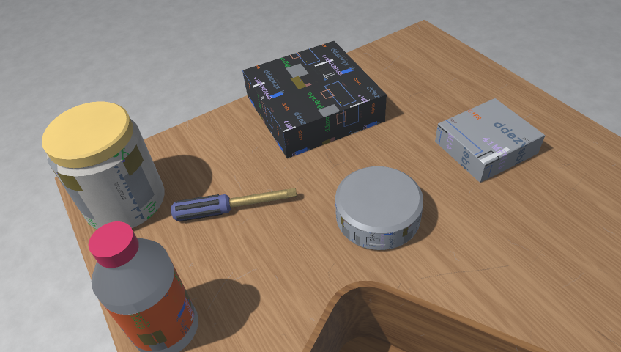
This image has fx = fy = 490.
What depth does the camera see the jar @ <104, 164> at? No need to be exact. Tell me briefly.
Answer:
0.44 m from the camera.
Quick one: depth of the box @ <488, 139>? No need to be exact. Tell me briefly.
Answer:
0.52 m.
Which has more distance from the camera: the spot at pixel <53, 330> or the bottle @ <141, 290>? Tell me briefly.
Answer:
Farther: the spot at pixel <53, 330>
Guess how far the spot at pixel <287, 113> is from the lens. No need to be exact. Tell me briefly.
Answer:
0.55 m, roughly.
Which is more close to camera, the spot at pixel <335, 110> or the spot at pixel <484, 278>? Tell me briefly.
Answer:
The spot at pixel <484, 278>, by the look of it.
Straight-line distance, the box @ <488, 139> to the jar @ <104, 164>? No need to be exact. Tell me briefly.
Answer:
Close to 0.39 m.
